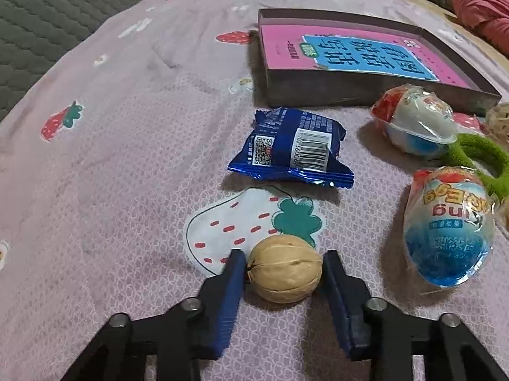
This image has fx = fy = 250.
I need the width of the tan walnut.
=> Roughly 3.3 cm
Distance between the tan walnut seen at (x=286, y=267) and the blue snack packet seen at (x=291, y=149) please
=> Roughly 6.8 cm
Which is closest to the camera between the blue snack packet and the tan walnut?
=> The tan walnut
